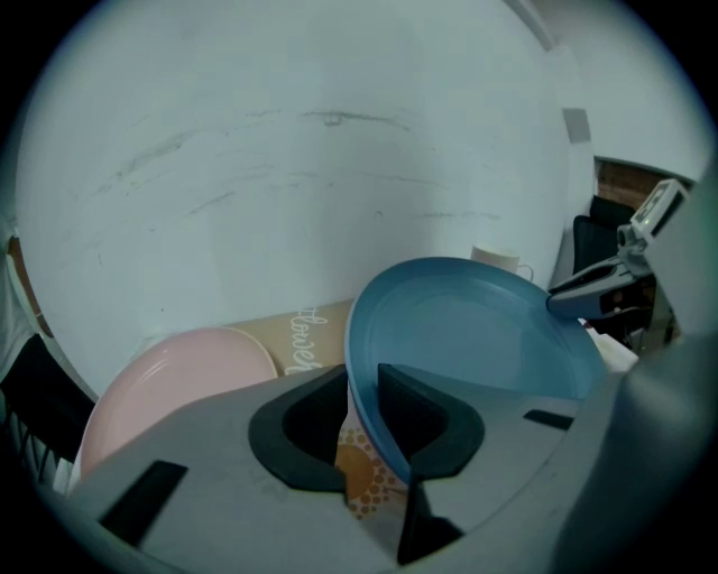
| pixel (x=385, y=228) camera distance | 26.4 cm. |
| viewer distance to pixel (x=240, y=219) | 18.9 cm. |
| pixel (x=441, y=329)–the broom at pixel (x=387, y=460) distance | No broom visible. |
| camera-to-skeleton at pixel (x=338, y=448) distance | Skeleton not found. |
